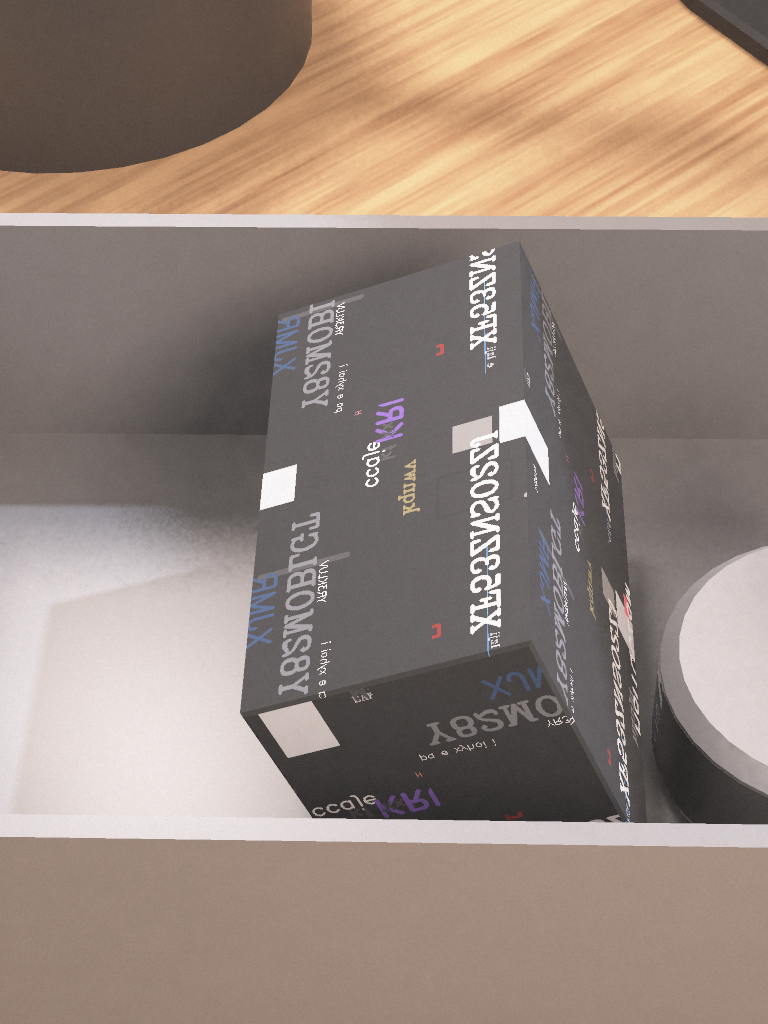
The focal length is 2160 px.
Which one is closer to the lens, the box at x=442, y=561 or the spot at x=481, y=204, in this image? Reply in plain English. Pretty sure it's the box at x=442, y=561.
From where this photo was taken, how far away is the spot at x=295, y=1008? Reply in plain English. Roughly 17.9 inches from the viewpoint.
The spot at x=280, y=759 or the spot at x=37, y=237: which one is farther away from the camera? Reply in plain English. Looks like the spot at x=37, y=237.
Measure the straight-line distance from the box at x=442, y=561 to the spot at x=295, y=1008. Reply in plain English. Close to 3.9 inches.
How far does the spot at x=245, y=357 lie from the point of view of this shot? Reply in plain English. 23.0 inches from the camera.
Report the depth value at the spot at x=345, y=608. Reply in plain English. I'd say 17.6 inches.
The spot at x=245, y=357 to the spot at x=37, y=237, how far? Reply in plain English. 2.6 inches or so.
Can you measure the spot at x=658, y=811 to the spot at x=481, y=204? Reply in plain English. Roughly 9.7 inches in a straight line.
